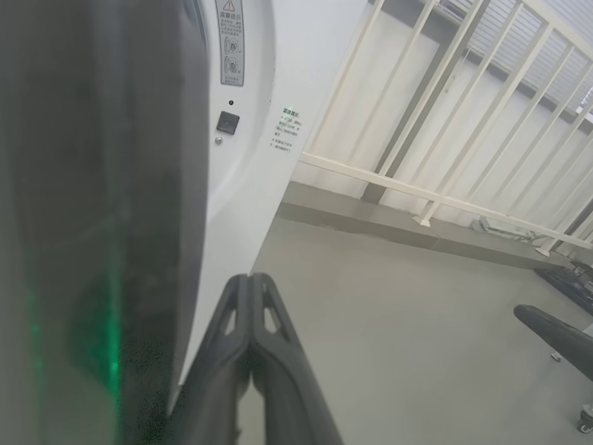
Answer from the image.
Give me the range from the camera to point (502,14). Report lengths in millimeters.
1062
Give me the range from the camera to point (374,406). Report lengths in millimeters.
789
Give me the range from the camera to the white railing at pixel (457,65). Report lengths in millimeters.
1139
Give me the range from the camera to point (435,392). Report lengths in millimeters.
914
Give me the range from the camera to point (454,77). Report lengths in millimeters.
1169
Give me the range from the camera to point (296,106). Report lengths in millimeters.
411
